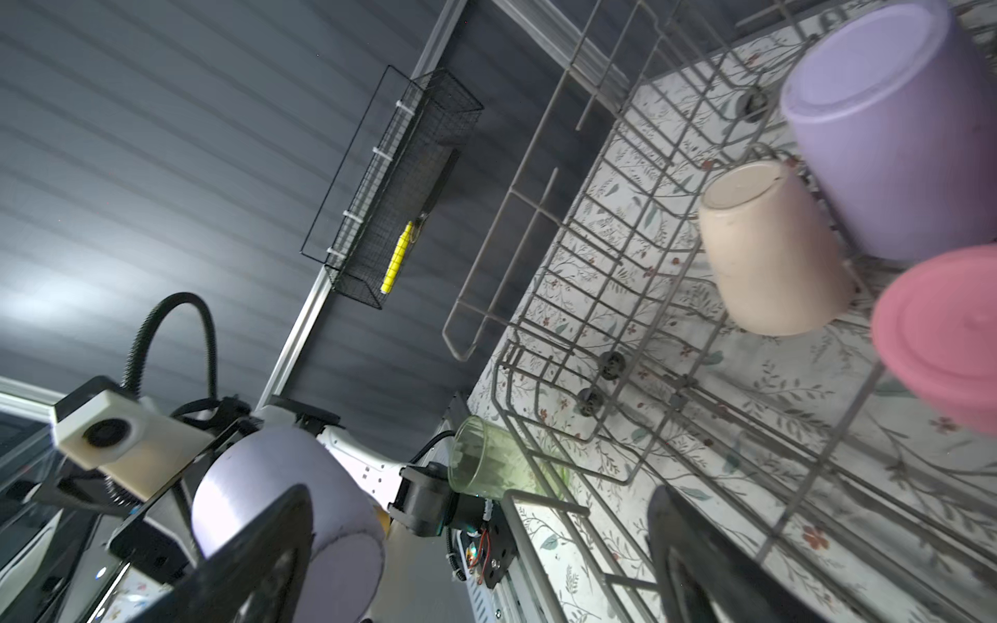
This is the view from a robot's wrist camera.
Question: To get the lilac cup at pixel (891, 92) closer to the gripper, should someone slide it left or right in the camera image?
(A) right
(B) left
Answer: B

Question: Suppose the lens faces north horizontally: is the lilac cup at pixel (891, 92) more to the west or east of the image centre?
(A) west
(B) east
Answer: B

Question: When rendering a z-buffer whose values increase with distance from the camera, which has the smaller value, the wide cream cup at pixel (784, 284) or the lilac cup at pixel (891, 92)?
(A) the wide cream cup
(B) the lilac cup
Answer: B

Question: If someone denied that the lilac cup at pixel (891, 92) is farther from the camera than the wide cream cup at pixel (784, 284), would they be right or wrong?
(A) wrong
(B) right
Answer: B

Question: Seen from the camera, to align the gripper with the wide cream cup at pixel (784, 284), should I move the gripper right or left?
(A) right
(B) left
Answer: A

